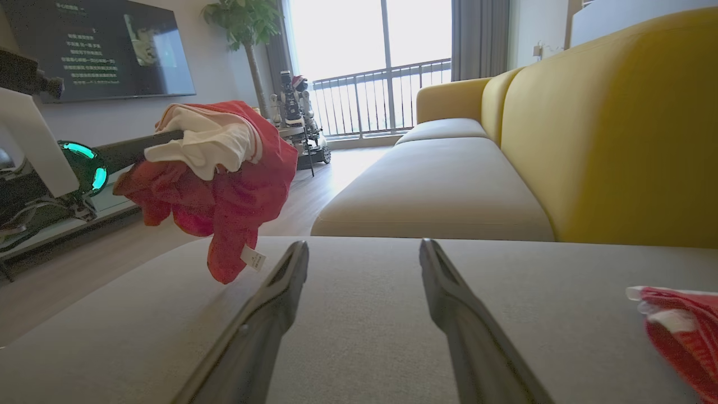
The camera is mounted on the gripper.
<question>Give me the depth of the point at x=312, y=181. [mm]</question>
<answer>2559</answer>
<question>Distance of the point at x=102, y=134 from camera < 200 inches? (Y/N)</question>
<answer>Y</answer>
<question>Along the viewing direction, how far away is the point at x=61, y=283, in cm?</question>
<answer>130</answer>
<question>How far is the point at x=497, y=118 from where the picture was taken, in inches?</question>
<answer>61</answer>
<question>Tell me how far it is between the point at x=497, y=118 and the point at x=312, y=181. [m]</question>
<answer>1.59</answer>
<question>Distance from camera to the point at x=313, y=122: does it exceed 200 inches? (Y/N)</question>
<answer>N</answer>
